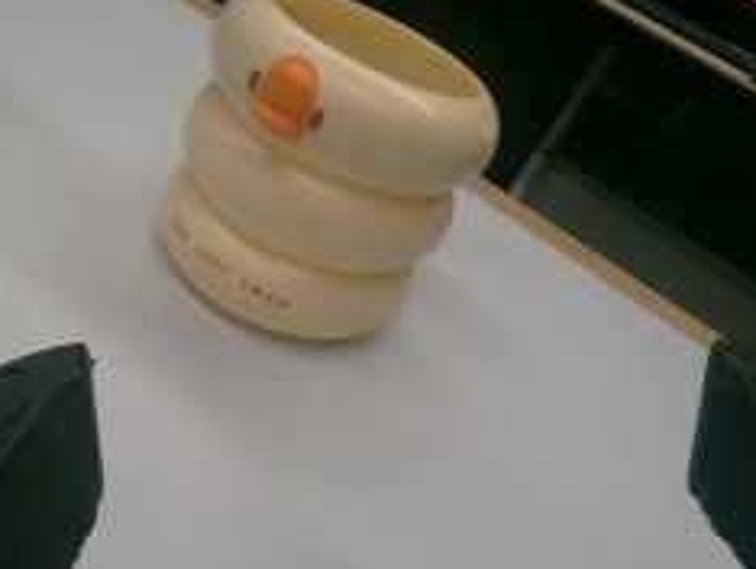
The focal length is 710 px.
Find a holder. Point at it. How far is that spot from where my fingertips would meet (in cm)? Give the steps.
Where the fingertips would meet: at (390, 371), depth ≈ 11.2 cm
Holder: at (331, 160), depth ≈ 21.0 cm
Ahead = object depth - fingertip depth = 21.0 - 11.2 = 9.8 cm
Right of the fingertips ≈ -1.0 cm
Down from the fingertips ≈ -5.7 cm
Straight-line distance = sqrt(ahead^2 + right^2 + down^2) = sqrt(9.8^2 + (-1.0)^2 + (-5.7)^2) = 11.4 cm
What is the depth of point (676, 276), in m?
1.698
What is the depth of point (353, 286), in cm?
24.5
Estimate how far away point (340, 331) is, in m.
0.254
